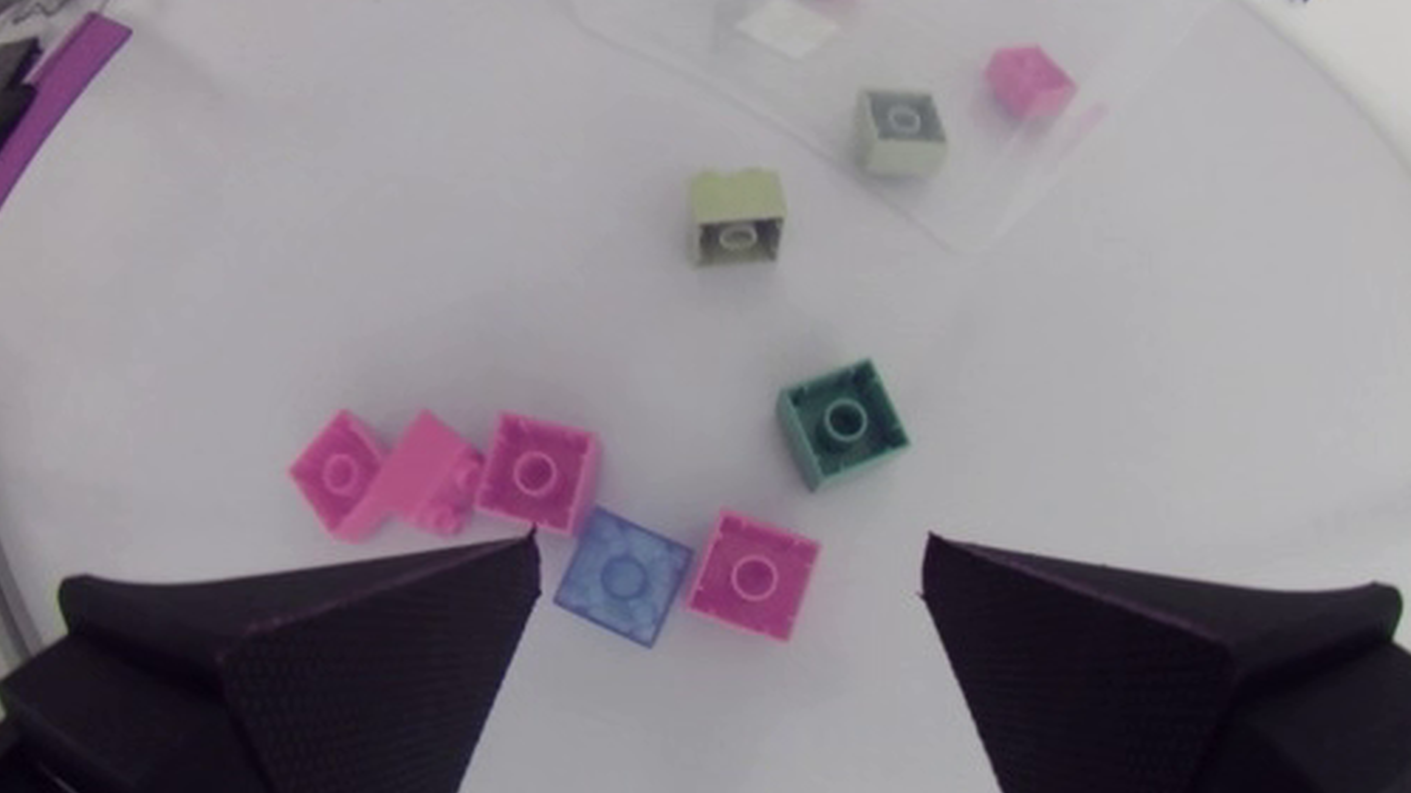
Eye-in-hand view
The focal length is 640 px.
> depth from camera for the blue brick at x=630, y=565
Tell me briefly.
The blue brick at x=630, y=565 is at a depth of 17.7 cm.
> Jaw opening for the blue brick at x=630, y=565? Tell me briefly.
The blue brick at x=630, y=565 is approximately 3.1 cm in width.
